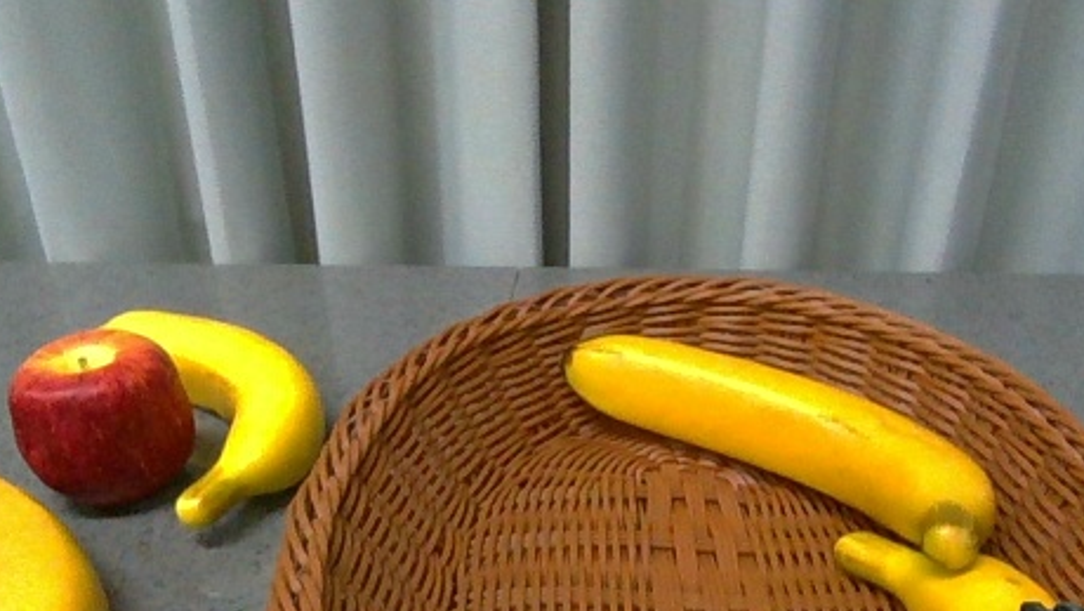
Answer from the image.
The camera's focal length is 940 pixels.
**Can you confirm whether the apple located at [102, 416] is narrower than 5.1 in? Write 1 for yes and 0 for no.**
1

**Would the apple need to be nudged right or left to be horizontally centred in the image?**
right

